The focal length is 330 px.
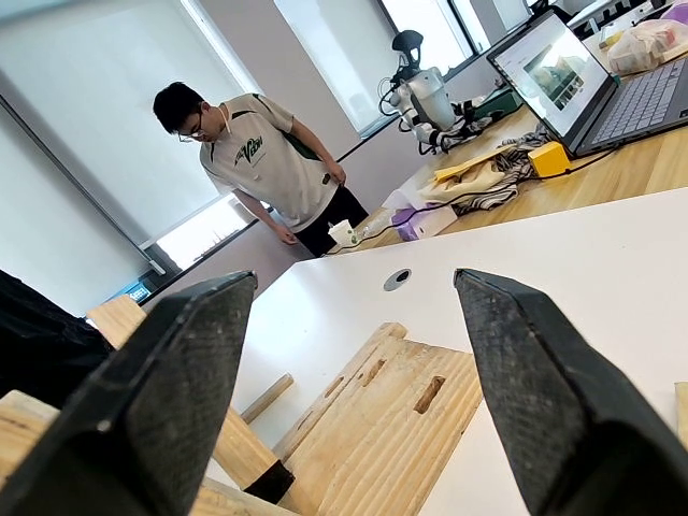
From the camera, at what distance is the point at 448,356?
12.57 inches

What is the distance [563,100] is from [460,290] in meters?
0.69

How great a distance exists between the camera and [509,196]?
1.915 feet

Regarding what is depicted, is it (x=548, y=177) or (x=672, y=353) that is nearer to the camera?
(x=672, y=353)

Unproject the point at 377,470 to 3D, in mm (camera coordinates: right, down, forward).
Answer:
(21, 164, 264)

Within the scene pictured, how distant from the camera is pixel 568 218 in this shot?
396 millimetres

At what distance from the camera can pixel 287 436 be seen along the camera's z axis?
36.8 cm

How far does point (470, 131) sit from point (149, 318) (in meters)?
1.35

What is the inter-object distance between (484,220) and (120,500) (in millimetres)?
606

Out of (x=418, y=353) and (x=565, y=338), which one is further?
(x=418, y=353)

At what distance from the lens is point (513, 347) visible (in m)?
0.07

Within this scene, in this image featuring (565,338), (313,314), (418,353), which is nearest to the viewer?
(565,338)

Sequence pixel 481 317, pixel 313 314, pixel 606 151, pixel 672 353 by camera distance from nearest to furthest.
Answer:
pixel 481 317 < pixel 672 353 < pixel 606 151 < pixel 313 314

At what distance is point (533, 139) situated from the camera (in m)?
0.62

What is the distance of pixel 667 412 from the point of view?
0.615ft

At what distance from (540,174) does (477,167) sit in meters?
0.12

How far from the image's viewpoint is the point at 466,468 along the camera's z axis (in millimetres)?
232

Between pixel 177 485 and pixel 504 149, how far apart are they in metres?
0.71

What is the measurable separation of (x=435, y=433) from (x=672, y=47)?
0.90 m

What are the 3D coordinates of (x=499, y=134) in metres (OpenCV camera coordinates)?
(0.456, -0.409, 1.010)

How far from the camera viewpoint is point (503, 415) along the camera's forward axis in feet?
0.25

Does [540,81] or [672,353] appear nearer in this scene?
[672,353]

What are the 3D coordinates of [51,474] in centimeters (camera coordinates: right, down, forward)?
(-4.0, 2.8, 4.3)
